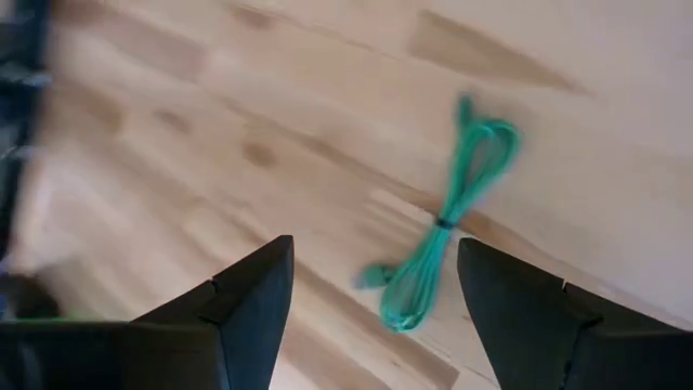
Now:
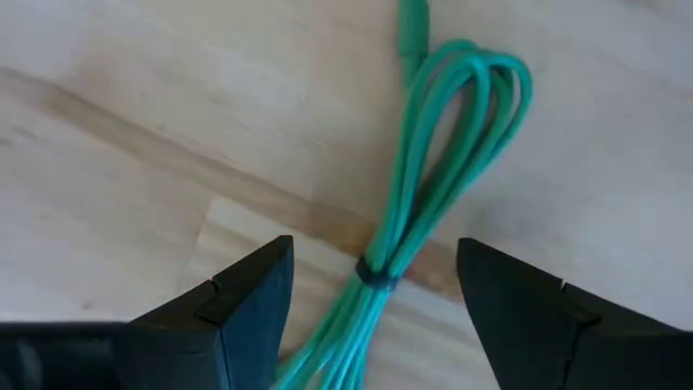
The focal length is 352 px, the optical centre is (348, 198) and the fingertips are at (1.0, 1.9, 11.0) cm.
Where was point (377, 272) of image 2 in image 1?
[442, 221]
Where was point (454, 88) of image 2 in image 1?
[475, 141]
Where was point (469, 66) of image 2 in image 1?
[481, 129]
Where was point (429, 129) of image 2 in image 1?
[469, 157]
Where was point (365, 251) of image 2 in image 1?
[439, 212]
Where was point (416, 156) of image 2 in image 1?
[457, 172]
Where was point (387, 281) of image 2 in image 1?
[447, 224]
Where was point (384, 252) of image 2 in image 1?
[446, 211]
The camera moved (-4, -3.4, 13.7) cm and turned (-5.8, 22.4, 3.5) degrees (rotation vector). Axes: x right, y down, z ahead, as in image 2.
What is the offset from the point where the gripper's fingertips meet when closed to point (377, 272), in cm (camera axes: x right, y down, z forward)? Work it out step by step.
Same point in image 1: (442, 221)
Lens distortion: small
Corrected for the turn = (442, 221) rotated by (5.8, -22.4, -3.5) degrees = (302, 183)
Parallax in y = 183 − 272 = -89 px
Pixels from centre = 183 − 198 = -15 px
Depth = (focal length × move down − pixels from centre × move ahead) ÷ parallax = (352 × (-3.4) − (-15) × 13.7) ÷ (-89) = (-1196.8 − (-205.5)) ÷ (-89) = -991.3 ÷ (-89) = 11.1 cm
Right of the camera = (x − centre x) × depth ÷ focal length = (377 − 348) × 11.1 ÷ 352 = 0.9 cm
Down from the camera = (y − centre y) × depth ÷ focal length = (272 − 198) × 11.1 ÷ 352 = 2.3 cm
Offset = (right, down, depth) − fingertips = (0.9, 2.3, 11.1) − (1.0, 1.9, 11.0) = (-0.1, 0.4, 0.1) cm
Between the fingers? yes
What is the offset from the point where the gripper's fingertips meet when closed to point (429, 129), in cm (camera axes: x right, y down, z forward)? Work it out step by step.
Same point in image 1: (469, 157)
Lens distortion: small
Corrected for the turn = (469, 157) rotated by (5.8, -22.4, -3.5) degrees = (324, 120)
Parallax in x = 324 − 429 = -105 px
Pixels from centre = 324 − 348 = -24 px
Depth = (focal length × move right − pixels from centre × move ahead) ÷ parallax = (352 × (-4) − (-24) × 13.7) ÷ (-105) = (-1408 − (-328.8)) ÷ (-105) = -1079.2 ÷ (-105) = 10.3 cm
Right of the camera = (x − centre x) × depth ÷ focal length = (429 − 348) × 10.3 ÷ 352 = 2.4 cm
Down from the camera = (y − centre y) × depth ÷ focal length = (129 − 198) × 10.3 ÷ 352 = -2.0 cm
Offset = (right, down, depth) − fingertips = (2.4, -2.0, 10.3) − (1.0, 1.9, 11.0) = (1.4, -3.9, -0.7) cm
Between the fingers? no
